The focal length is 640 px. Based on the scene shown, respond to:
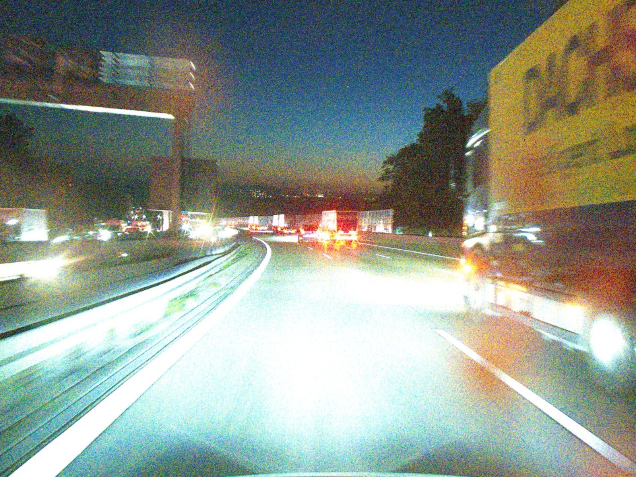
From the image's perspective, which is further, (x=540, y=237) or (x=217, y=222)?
(x=217, y=222)

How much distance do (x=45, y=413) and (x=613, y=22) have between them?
245 inches

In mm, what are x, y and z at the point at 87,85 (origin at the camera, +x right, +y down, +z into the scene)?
(-7486, -4744, 20861)

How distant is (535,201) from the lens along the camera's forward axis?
8.23m

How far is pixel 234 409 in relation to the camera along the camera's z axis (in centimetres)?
571

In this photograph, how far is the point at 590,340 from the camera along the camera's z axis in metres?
6.74

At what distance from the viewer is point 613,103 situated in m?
6.12

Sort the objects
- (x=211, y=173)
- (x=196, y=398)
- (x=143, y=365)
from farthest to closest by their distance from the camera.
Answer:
(x=211, y=173) → (x=143, y=365) → (x=196, y=398)

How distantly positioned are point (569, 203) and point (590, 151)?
0.69 meters

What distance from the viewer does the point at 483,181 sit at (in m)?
11.0

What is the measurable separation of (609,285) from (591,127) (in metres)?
2.30

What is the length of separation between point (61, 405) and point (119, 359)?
7.01 feet

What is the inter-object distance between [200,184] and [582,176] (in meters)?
17.2

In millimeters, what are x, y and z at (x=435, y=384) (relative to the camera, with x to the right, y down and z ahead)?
(1212, 1439, 6630)

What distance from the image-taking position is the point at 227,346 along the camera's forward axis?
8999mm

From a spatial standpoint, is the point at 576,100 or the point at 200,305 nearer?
the point at 576,100

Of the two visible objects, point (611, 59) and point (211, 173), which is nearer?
point (611, 59)

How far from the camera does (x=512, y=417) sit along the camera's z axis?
5.46m

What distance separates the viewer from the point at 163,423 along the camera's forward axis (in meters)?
5.34

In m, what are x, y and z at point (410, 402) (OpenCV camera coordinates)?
(0.85, 1.44, 5.94)

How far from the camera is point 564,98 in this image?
7303 mm

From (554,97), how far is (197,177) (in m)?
16.6

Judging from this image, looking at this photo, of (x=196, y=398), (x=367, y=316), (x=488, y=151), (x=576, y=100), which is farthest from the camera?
(x=367, y=316)
